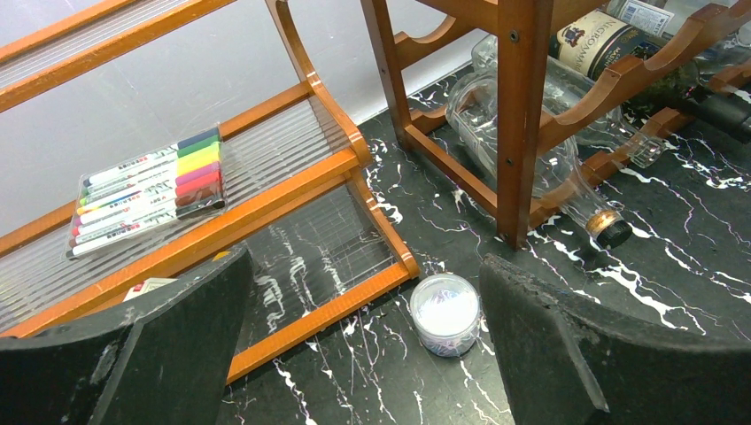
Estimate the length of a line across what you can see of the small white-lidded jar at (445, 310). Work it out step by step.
Actual size ~ 7.5 cm
Endpoints: (445, 274), (445, 357)
Apparent size = 357 - 274 = 83 px
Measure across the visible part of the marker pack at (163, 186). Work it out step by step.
Actual size ~ 14.6 cm
Endpoints: (73, 218), (221, 166)
Apparent size = sqrt((221 - 73)**2 + (218 - 166)**2) = 157 px
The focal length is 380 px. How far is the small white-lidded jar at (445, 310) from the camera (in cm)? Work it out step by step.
Depth = focal length * actual size / apparent size = 380 * 7.5 / 83 = 34.3 cm
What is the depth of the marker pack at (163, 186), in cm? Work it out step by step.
Depth = focal length * actual size / apparent size = 380 * 14.6 / 157 = 35.3 cm
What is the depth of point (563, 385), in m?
0.09
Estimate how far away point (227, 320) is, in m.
0.13
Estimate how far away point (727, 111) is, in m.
0.39
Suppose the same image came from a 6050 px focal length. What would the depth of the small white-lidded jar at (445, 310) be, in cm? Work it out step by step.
Depth = focal length * actual size / apparent size = 6050 * 7.5 / 83 = 546.7 cm
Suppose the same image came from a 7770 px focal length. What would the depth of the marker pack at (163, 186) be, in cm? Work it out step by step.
Depth = focal length * actual size / apparent size = 7770 * 14.6 / 157 = 722.6 cm
